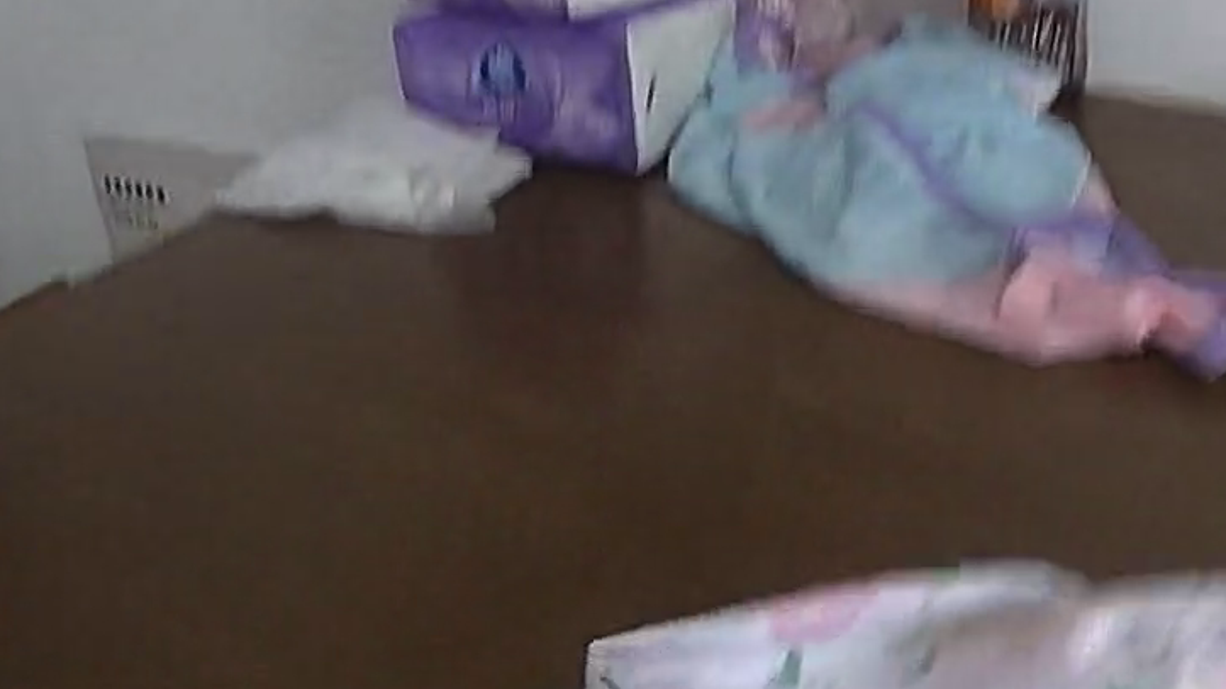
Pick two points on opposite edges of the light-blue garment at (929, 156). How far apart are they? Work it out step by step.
Actual span ≈ 17.2 cm
Opposite edges: (681, 195), (1074, 134)
Span in the image = √((1074 - 681)² + (195 - 134)²) = 398 px
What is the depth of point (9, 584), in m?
0.347
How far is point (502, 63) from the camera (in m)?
0.570
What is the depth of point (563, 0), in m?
0.515
